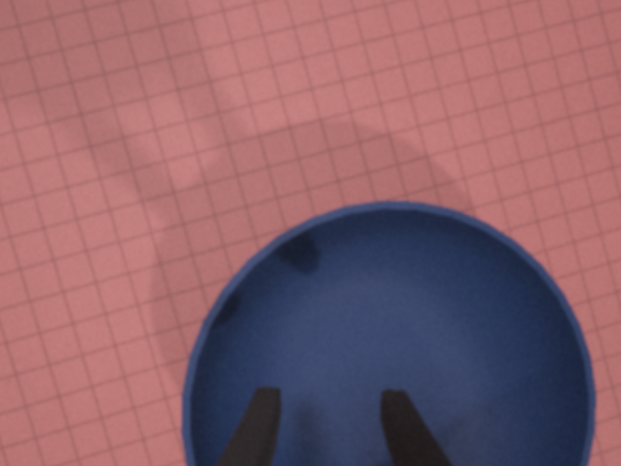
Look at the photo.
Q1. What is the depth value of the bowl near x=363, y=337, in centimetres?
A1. 20.5 cm

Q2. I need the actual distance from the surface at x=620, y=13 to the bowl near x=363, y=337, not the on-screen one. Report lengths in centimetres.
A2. 19.5 cm

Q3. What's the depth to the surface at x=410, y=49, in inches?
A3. 8.7 in

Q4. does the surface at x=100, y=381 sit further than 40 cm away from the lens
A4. No

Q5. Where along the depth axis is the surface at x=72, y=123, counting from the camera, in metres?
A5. 0.204 m

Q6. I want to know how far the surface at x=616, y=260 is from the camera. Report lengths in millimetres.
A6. 222 mm

